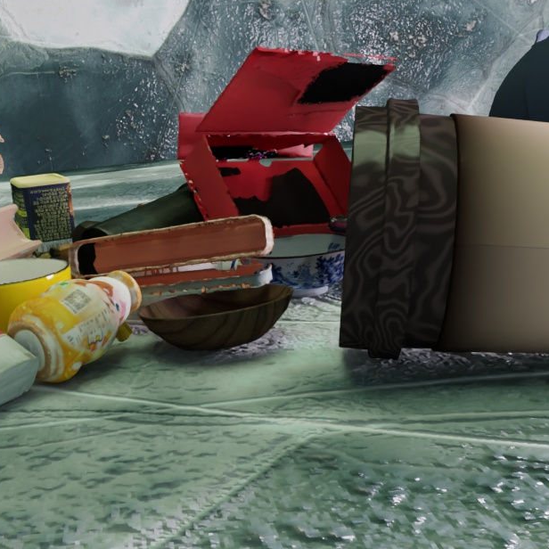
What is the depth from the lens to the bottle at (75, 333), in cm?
59.8
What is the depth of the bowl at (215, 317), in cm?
62.6
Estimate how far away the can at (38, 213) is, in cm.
110.5
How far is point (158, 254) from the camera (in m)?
0.66
